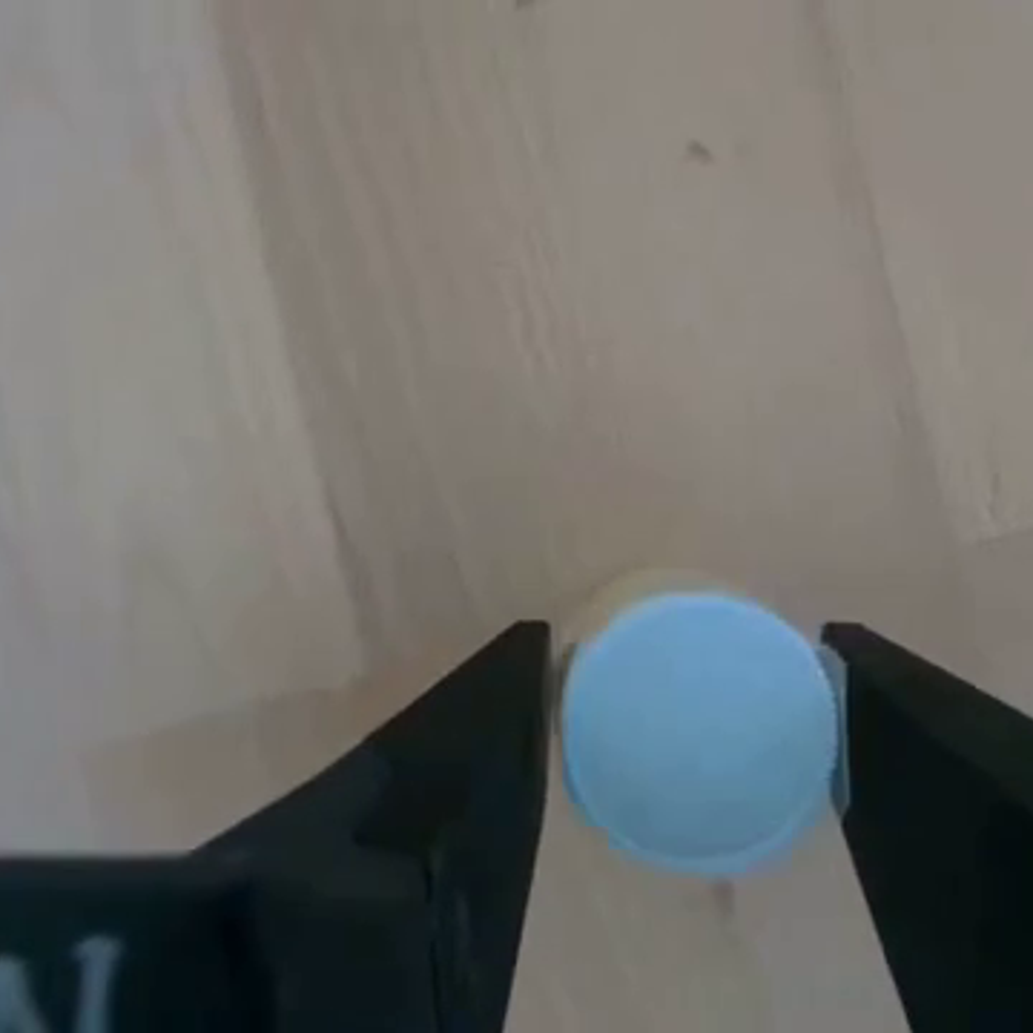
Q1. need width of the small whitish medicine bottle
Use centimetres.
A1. roughly 2.6 cm

